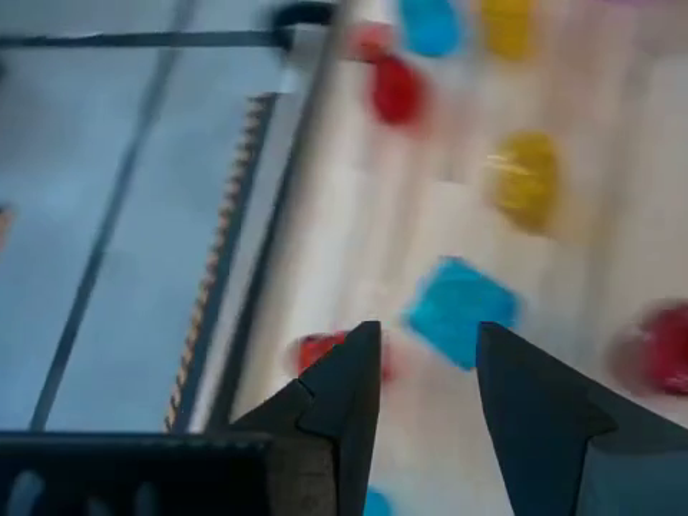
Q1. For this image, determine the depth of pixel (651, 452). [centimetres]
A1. 4.6 cm from the camera.

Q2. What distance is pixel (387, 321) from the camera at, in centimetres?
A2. Around 44.8 cm.

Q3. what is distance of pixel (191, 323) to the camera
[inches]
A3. It's about 63.1 in away.

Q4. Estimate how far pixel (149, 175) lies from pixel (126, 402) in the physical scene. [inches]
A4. Just about 32.9 in.

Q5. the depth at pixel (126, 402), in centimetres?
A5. Around 161.5 cm.

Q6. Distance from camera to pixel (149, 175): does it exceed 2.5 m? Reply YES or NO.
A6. NO

